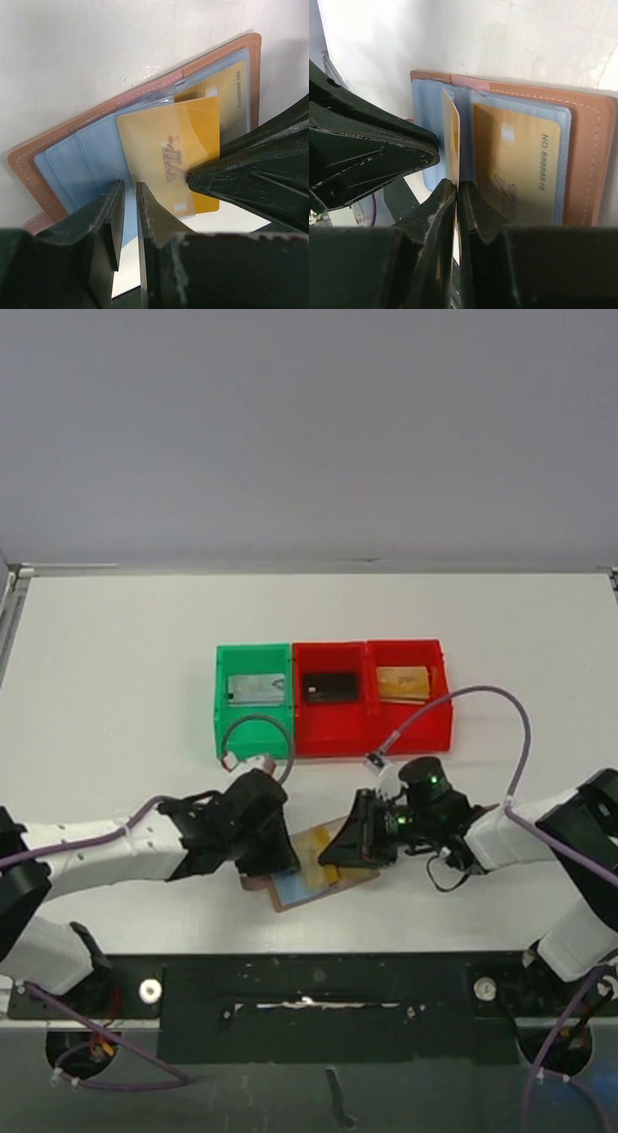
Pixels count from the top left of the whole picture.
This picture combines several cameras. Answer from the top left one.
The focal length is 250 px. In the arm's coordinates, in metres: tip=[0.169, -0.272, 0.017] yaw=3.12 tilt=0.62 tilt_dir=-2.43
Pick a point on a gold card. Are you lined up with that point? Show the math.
Gold card: at (165, 155)
Spot straight below the gripper: (125, 181)
Offset right in the picture: about 0.024 m
Offset up in the picture: about 0.015 m
Picture right, in the arm's axes = (cos(yaw), sin(yaw)) = (cos(3.12), sin(3.12)) = (-1.000, 0.022)
Picture up, in the arm's axes = (-sin(yaw), cos(yaw)) = (-0.022, -1.000)
Move = offset right * picture right + offset up * picture up = 0.024 * (-1.000, 0.022) + 0.015 * (-0.022, -1.000) = (-0.024, -0.014) m
Goal = tip + move = (0.169, -0.272) + (-0.024, -0.014) = (0.145, -0.286) m
Length of the move = sqrt((-0.024)^2 + (-0.014)^2) = 0.028 m
Lined up (within 0.02 m)? 0.028 >= 0.02, so no
